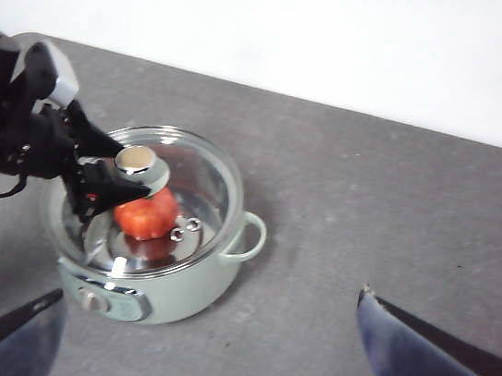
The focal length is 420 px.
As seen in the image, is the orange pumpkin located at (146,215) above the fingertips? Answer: Yes.
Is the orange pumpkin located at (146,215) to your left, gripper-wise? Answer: Yes
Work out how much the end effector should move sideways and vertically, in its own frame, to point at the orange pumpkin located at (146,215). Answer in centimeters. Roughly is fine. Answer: The sideways and vertical offset from the gripper's axis to the orange pumpkin located at (146,215) is 8 centimeters left and 12 centimeters down.
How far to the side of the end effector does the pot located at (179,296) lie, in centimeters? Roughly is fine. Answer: Roughly 4 centimeters left for the pot located at (179,296).
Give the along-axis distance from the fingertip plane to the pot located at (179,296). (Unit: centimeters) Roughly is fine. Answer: 30 centimeters more.
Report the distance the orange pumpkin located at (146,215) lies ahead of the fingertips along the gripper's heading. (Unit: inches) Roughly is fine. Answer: 15 inches ahead.
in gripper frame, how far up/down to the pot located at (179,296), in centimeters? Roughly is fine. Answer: The TCP, moving up or down in the end effector's frame to center on the pot located at (179,296), needs to go 18 centimeters down.
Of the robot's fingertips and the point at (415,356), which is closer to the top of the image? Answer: The robot's fingertips are nearer the top of the image than the point at (415,356).
